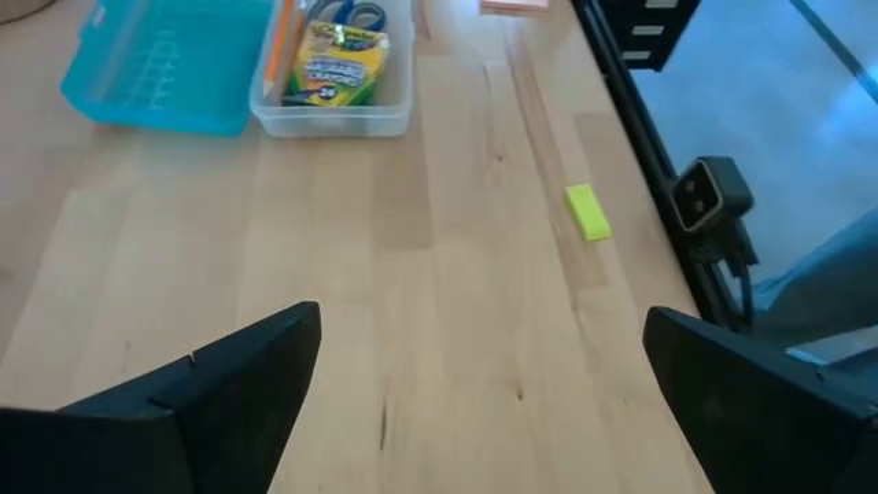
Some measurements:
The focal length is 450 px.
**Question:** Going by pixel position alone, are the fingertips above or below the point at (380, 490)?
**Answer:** Above

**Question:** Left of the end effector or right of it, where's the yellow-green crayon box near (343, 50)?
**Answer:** Left

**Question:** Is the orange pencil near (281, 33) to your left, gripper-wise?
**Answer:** Yes

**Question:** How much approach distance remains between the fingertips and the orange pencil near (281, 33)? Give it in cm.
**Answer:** About 34.4 cm

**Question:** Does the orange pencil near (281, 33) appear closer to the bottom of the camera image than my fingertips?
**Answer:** No

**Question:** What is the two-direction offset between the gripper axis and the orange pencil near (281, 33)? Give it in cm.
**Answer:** 15.7 cm to the left; 10.4 cm up

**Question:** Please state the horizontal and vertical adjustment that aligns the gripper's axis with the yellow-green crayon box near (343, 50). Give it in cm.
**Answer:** 9.8 cm to the left; 8.9 cm up

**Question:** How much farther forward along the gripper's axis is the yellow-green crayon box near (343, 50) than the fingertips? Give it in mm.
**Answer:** About 328 mm

